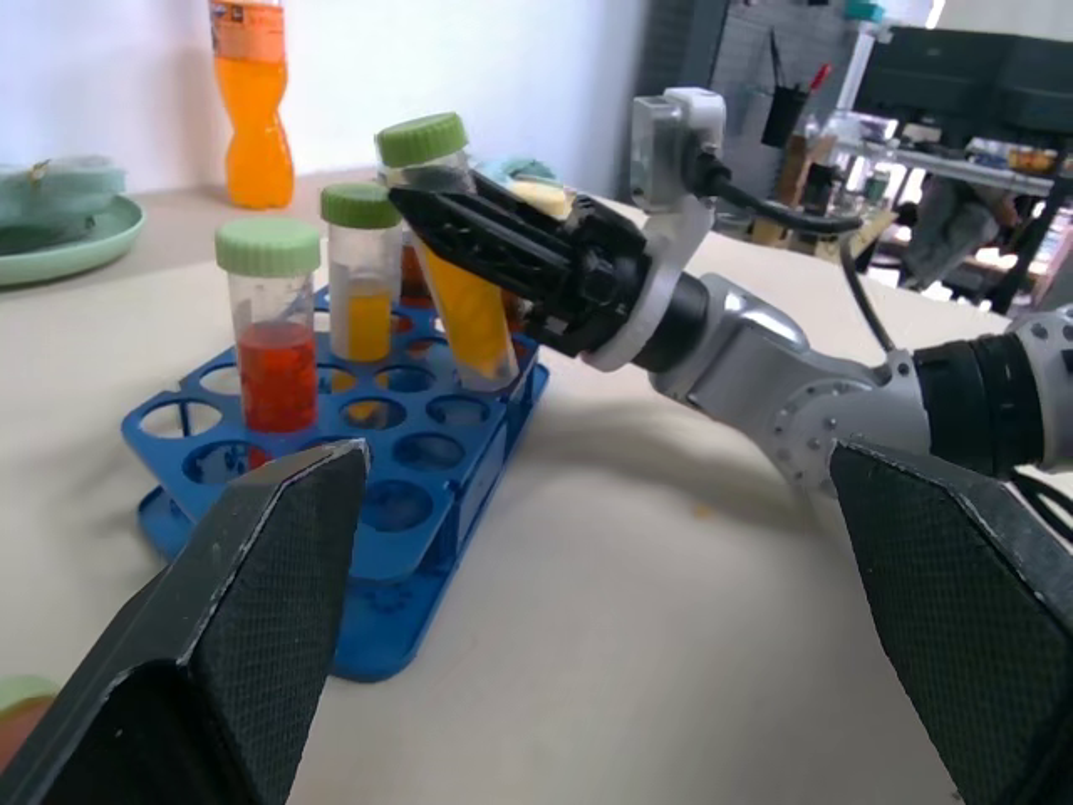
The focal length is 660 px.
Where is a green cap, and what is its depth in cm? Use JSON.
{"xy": [255, 247], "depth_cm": 20.9}
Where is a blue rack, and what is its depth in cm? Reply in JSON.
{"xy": [441, 440], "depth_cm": 25.9}
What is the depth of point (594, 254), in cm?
26.0
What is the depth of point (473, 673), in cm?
21.2
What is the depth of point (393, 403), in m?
0.276
